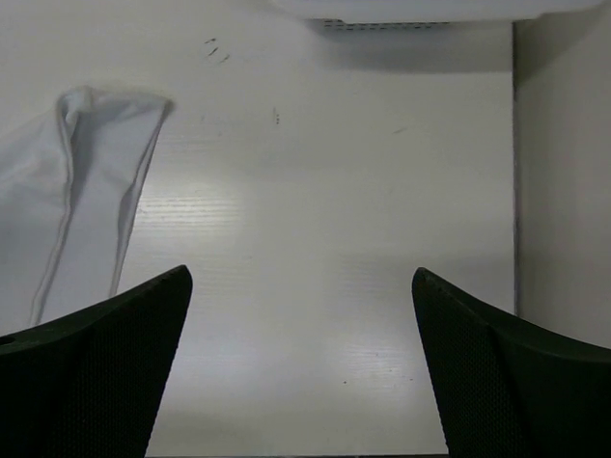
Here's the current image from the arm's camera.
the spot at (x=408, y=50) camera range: 0.364 m
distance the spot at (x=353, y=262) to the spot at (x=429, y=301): 0.243 m
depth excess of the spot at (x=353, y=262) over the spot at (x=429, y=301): 0.243 m
